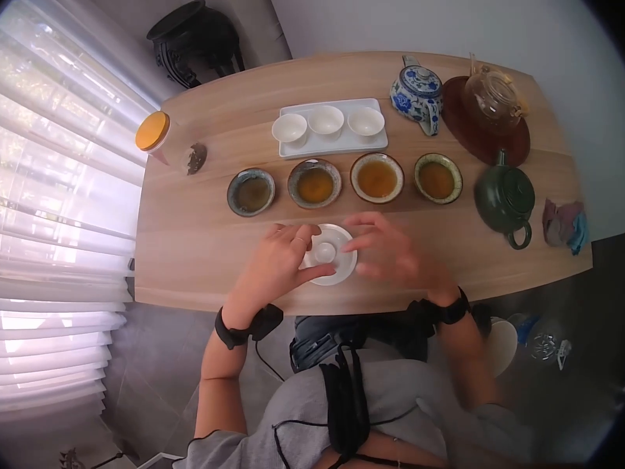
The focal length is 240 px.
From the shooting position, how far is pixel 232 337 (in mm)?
284

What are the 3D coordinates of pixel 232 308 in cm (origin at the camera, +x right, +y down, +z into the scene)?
(-10.1, 9.5, 28.6)

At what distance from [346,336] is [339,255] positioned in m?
0.191

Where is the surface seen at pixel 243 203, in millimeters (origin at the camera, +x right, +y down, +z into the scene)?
(-122, -56, 414)

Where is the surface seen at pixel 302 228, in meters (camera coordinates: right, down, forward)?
(-0.012, -0.007, 0.288)

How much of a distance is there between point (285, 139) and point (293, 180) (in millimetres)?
77

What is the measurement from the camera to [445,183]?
0.361 meters

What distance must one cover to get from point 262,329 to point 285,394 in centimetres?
11.8

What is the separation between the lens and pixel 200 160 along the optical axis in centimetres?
46.7

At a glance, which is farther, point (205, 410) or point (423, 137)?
point (423, 137)

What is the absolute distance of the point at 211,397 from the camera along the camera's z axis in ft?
0.861

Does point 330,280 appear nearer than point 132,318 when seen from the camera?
Yes

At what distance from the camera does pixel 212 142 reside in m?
0.491

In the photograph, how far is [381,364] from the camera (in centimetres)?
26.8

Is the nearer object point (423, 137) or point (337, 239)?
point (337, 239)

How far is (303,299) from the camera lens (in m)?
0.393

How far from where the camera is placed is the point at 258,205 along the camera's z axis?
415 millimetres

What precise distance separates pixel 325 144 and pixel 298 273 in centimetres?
25.3

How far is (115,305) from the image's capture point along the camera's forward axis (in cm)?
123.7

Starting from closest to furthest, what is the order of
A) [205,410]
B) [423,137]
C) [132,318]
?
[205,410], [423,137], [132,318]

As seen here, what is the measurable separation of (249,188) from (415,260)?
30.3cm

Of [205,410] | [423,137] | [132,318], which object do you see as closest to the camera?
[205,410]

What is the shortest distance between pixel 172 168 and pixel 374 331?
0.588 metres
